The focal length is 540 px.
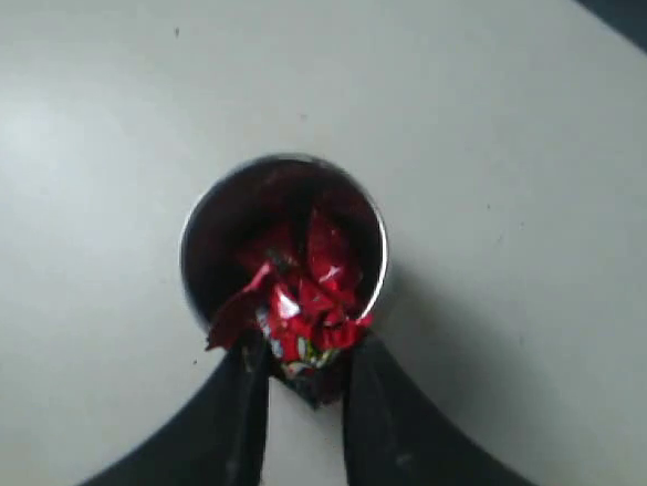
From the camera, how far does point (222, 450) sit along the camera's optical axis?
73 mm

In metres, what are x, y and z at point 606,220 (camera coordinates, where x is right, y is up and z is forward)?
(0.123, 0.010, 0.241)

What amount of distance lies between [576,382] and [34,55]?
0.306 m

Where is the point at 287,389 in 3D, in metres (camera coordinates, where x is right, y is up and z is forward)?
(-0.015, -0.062, 0.232)

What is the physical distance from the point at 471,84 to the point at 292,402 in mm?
169

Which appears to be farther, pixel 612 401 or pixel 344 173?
pixel 612 401

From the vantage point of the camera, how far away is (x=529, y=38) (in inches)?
10.48

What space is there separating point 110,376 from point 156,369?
2.1cm

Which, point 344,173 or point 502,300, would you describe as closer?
point 344,173

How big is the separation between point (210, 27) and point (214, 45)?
12mm

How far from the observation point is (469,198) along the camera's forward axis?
0.817 ft

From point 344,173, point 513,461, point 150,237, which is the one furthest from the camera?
point 150,237

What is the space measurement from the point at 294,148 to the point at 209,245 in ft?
0.292

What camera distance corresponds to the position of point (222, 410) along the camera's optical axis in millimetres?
83

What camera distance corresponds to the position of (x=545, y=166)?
0.250 meters

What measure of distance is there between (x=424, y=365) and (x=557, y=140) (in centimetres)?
12.0

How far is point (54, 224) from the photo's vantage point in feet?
0.856

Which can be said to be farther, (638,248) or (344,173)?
(638,248)

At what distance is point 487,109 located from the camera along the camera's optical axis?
25.9 cm

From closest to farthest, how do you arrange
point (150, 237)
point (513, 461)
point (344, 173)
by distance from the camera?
point (344, 173) → point (513, 461) → point (150, 237)

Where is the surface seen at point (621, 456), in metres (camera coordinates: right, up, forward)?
(0.114, -0.081, 0.215)

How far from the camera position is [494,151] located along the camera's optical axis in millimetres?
254

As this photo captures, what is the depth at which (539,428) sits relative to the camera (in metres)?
0.220
